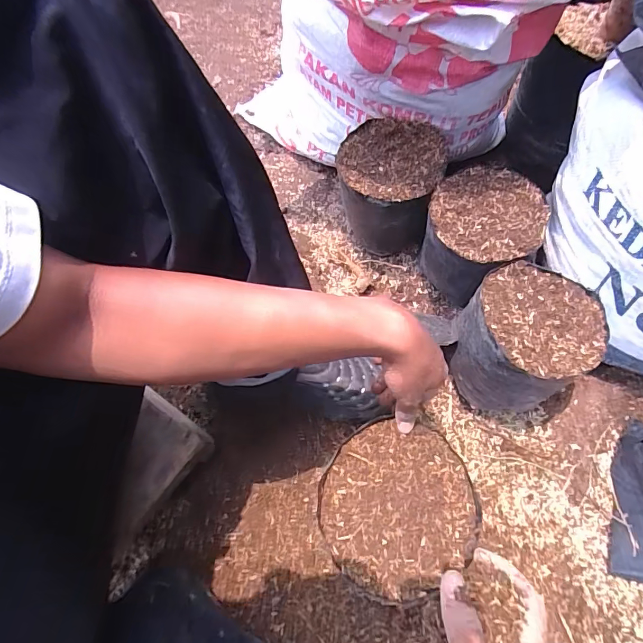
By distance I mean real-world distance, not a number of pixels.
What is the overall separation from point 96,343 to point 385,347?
20.4 centimetres

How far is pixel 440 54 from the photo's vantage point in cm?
45.0

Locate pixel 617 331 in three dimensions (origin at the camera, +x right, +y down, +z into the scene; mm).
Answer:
(384, 12, 481)

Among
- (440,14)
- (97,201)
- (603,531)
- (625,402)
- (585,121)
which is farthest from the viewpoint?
(625,402)

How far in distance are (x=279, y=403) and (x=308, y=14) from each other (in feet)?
1.79

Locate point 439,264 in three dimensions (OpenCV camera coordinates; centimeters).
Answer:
(17.4, -8.4, 56.4)

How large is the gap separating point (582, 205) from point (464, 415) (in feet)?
1.09

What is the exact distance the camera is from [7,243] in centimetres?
24.0

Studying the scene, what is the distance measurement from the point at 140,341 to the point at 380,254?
464 millimetres

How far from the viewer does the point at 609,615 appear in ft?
1.52

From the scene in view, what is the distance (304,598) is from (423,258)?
0.47 meters

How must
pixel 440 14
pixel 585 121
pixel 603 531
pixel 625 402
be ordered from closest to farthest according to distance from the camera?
1. pixel 440 14
2. pixel 585 121
3. pixel 603 531
4. pixel 625 402

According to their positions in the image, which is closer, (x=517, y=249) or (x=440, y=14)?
(x=440, y=14)

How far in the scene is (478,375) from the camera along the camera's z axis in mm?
509

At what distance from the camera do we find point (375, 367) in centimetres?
57.2

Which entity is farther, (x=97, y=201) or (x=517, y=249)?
(x=517, y=249)

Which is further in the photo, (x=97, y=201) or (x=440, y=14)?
(x=440, y=14)

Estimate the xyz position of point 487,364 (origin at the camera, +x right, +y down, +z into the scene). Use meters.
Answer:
(0.203, 0.049, 0.474)

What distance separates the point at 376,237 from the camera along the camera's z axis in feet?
2.05

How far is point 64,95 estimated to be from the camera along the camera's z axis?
237 mm

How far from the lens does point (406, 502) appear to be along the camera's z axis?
0.42 m

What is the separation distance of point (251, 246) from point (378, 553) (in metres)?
0.31

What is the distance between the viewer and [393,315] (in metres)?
0.34
